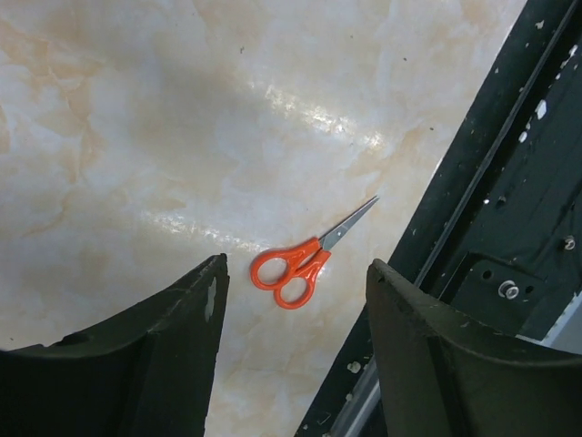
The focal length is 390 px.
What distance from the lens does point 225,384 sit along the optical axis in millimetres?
268

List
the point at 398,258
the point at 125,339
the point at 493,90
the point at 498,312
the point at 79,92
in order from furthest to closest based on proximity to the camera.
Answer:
the point at 498,312
the point at 398,258
the point at 493,90
the point at 79,92
the point at 125,339

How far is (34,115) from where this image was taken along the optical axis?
0.187m

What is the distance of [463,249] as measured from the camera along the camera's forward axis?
263 mm

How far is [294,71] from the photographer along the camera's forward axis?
20.3 centimetres

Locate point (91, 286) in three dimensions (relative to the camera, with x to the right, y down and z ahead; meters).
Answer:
(-0.114, 0.039, 0.224)

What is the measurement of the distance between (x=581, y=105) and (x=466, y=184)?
0.084 metres

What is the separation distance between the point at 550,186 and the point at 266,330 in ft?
0.687

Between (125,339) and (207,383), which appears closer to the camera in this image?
(125,339)

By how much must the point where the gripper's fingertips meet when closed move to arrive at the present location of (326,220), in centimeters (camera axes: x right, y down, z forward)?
(2.1, -1.8, 8.9)

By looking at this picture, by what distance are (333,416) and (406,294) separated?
23.6 centimetres

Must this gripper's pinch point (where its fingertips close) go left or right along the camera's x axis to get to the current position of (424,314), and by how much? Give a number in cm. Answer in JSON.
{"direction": "right", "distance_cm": 3.0}

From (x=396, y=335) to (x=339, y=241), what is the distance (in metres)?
0.145

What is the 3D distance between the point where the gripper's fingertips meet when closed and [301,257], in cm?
9.1

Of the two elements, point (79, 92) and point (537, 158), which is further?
point (537, 158)

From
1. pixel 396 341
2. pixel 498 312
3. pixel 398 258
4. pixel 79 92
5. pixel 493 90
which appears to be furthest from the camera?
pixel 498 312

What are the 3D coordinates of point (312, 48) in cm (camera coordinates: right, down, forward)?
(1.1, -8.7, 20.1)

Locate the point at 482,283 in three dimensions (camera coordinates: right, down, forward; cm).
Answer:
(13.3, 4.5, 27.1)

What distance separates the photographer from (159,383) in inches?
3.04

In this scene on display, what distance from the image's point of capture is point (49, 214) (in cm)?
20.5

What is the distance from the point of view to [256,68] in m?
0.199

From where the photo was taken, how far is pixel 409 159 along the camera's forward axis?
0.234m

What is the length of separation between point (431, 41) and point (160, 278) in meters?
0.202

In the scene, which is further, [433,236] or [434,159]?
[433,236]

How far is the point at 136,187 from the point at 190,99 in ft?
0.178

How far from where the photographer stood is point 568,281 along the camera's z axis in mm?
286

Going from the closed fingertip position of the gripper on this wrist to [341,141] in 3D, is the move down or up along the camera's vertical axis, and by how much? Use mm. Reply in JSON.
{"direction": "up", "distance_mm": 63}
